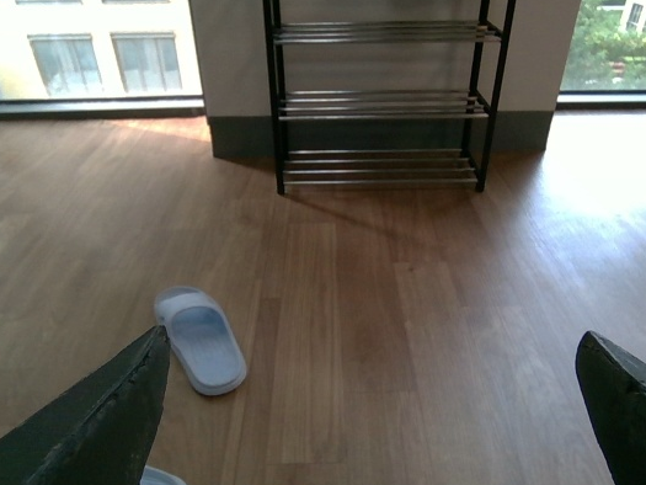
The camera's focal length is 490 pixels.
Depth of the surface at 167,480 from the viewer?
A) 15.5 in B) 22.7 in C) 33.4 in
B
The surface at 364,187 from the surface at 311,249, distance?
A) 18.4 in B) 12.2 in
B
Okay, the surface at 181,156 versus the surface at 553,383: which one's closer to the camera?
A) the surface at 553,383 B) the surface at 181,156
A
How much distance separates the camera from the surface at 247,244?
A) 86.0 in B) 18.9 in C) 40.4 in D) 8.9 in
C
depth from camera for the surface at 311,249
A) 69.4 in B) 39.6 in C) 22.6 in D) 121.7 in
B
